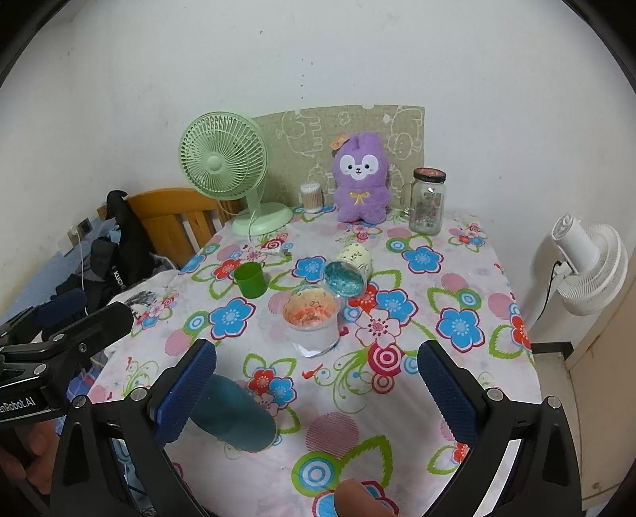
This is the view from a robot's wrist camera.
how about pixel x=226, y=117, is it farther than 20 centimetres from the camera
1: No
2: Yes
2
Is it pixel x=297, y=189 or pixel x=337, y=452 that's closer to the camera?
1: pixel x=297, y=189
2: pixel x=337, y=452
2
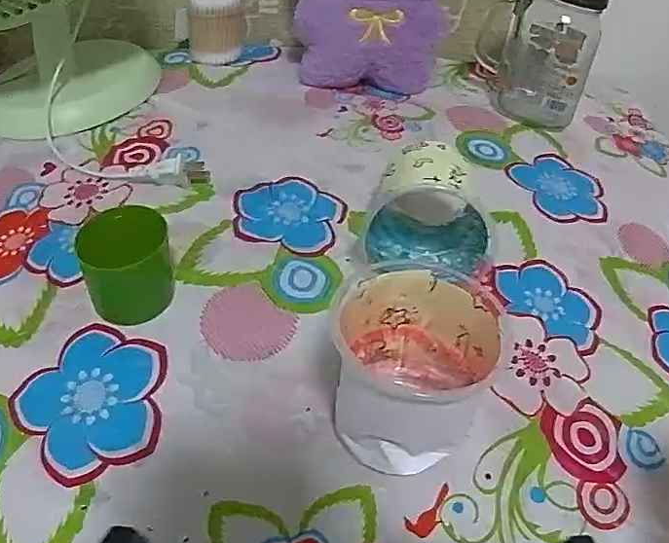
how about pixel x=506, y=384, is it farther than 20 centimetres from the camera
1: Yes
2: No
1
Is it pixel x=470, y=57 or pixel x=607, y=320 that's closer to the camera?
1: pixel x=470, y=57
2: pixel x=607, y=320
2
